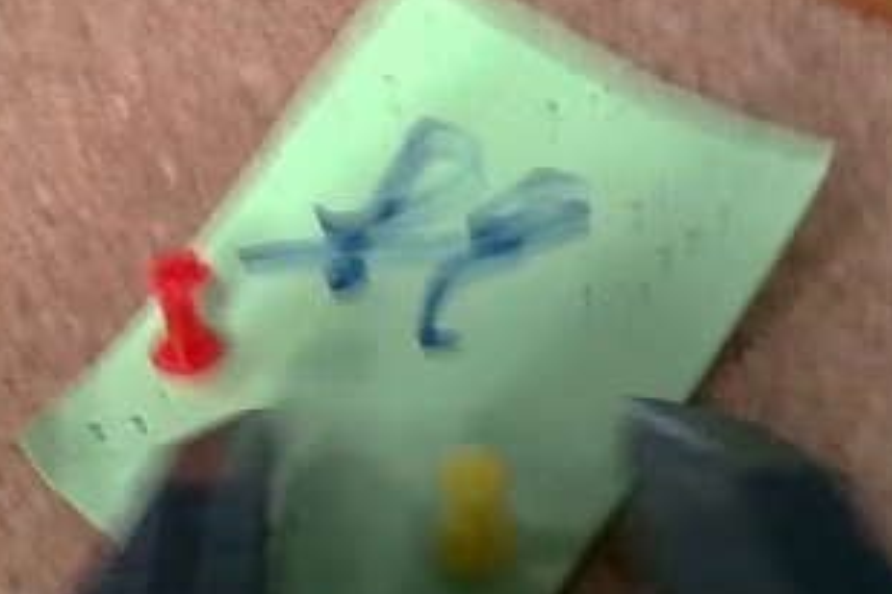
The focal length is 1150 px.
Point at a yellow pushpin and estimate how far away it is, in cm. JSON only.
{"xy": [474, 511], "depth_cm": 10.5}
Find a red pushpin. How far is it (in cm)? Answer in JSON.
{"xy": [177, 321], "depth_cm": 11.1}
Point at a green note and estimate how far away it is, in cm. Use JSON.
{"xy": [420, 327], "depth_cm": 11.5}
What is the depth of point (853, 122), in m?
0.123
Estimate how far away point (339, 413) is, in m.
0.111
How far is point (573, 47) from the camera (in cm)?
13.3
